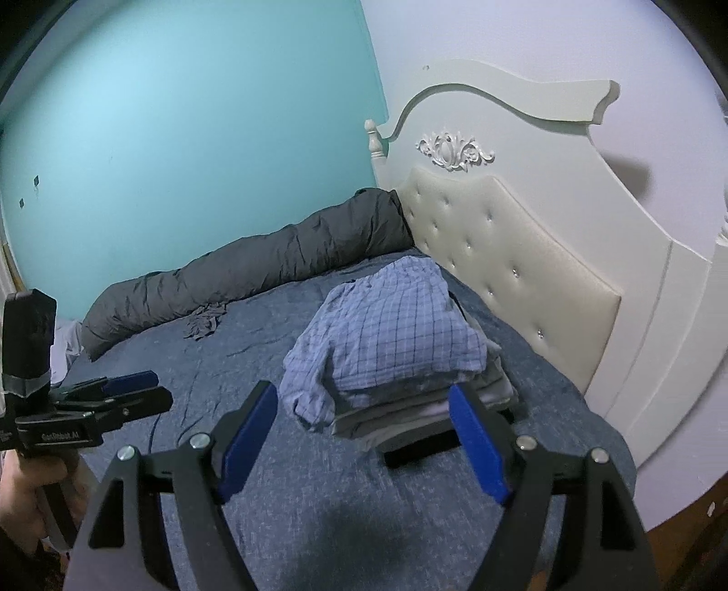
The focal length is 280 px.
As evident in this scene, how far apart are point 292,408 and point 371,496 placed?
213 mm

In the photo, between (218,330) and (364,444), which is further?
(218,330)

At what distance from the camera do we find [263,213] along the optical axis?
1263 mm

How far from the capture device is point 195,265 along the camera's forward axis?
1132mm

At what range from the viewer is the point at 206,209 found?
1.177m

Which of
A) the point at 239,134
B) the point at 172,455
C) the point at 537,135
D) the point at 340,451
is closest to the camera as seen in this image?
the point at 172,455

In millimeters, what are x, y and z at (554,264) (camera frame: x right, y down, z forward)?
(325, -59, 401)

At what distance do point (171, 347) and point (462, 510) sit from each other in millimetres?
1055

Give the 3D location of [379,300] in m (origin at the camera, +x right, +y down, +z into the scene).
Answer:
(0.020, 0.007, 0.351)

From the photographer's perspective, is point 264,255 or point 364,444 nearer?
point 364,444

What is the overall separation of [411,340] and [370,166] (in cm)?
119.7

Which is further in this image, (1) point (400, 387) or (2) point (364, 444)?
(2) point (364, 444)

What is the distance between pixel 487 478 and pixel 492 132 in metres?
0.571

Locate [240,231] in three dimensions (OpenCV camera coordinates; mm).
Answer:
(-606, -323, 1269)

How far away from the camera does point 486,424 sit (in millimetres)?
85

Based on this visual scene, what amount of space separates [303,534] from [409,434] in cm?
23.0

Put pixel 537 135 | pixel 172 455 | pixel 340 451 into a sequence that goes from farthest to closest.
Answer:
1. pixel 340 451
2. pixel 537 135
3. pixel 172 455

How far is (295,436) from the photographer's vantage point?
499 mm

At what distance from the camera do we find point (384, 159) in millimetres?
1212

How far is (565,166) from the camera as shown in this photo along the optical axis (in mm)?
313

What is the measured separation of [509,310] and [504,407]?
275 mm

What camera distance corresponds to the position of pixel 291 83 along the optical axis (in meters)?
1.004

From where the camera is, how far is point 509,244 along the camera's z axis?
0.513 meters
